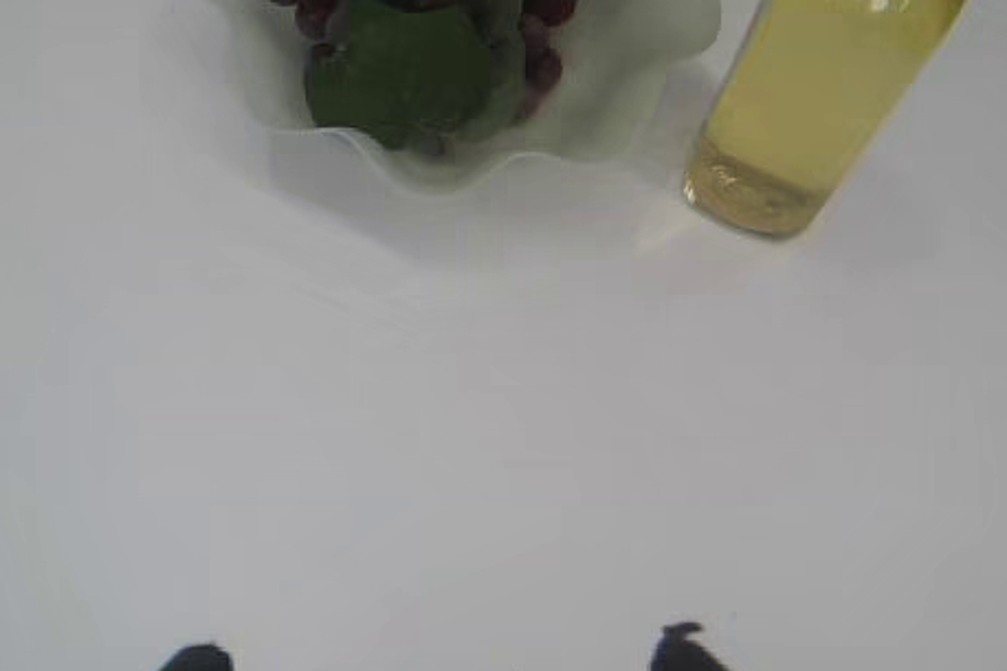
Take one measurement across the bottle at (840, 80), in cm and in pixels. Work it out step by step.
Physical span ≈ 5.7 cm
Endpoints: (746, 33), (894, 107)
Span in pixels = √((894 − 746)² + (107 − 33)²) = 165 px
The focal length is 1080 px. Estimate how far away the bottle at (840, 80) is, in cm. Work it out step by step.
Distance from the camera = focal length × physical span ÷ span in pixels = 1080 × 5.7 ÷ 165 = 37.3 cm
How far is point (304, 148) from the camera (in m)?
0.469
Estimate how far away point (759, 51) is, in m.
0.388
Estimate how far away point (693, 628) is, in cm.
40.6
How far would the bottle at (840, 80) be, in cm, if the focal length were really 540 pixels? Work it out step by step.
Distance from the camera = focal length × physical span ÷ span in pixels = 540 × 5.7 ÷ 165 = 18.7 cm
